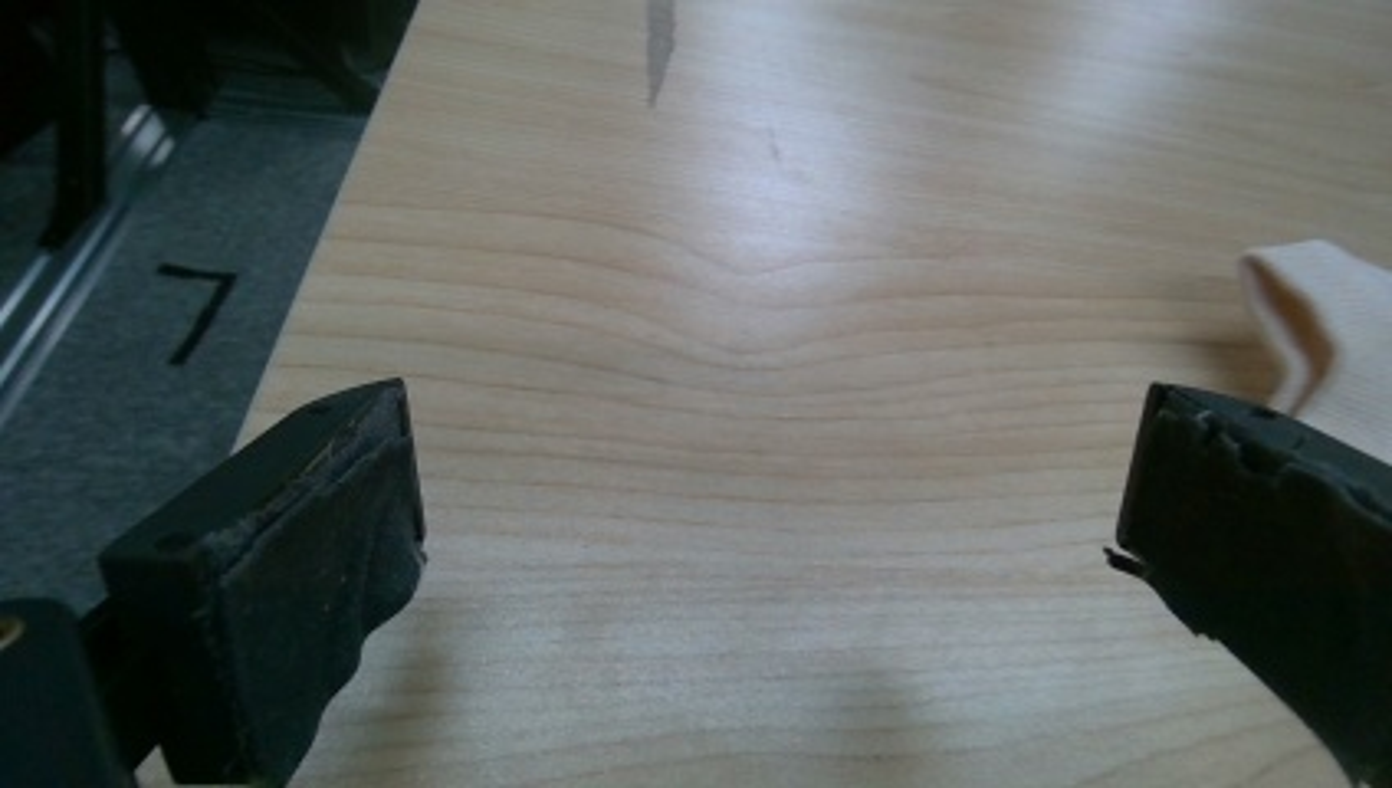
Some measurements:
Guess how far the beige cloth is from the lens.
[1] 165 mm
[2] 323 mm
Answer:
[1] 165 mm
